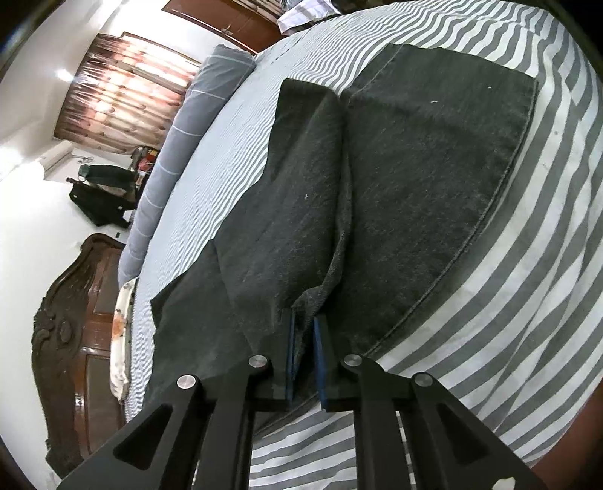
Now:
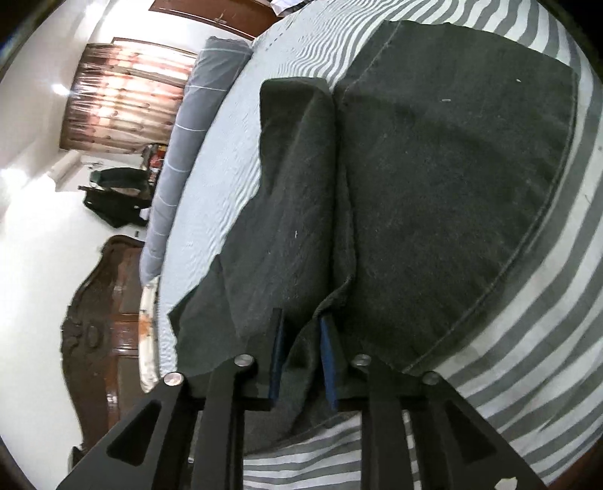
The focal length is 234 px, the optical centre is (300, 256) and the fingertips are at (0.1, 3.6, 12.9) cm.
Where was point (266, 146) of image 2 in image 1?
[276, 137]
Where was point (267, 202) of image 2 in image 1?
[269, 187]
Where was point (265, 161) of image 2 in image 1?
[274, 149]
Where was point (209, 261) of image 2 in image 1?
[201, 247]
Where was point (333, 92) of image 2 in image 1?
[340, 98]
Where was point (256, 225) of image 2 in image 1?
[257, 207]
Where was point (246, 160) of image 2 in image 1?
[248, 155]
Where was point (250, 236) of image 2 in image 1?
[249, 218]
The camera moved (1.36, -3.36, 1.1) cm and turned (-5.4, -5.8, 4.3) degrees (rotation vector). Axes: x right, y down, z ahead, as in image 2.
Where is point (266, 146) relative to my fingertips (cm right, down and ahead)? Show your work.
Same point in image 1: (276, 137)
Lens distortion: too large to triangulate
Depth by eye ≈ 16.7 cm
Right of the camera ≈ -2.6 cm
Down from the camera ≈ -8.5 cm
Offset = (right, down, depth) − fingertips = (-2.6, -8.5, 16.7) − (0.1, 3.6, 12.9) = (-2.7, -12.1, 3.8) cm
Between the fingers? no
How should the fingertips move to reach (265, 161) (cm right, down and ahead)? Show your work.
Same point in image 1: (274, 149)
Lens distortion: too large to triangulate
Depth by eye ≈ 17.0 cm
Right of the camera ≈ -2.7 cm
Down from the camera ≈ -7.3 cm
Offset = (right, down, depth) − fingertips = (-2.7, -7.3, 17.0) − (0.1, 3.6, 12.9) = (-2.8, -10.9, 4.1) cm
Between the fingers? no
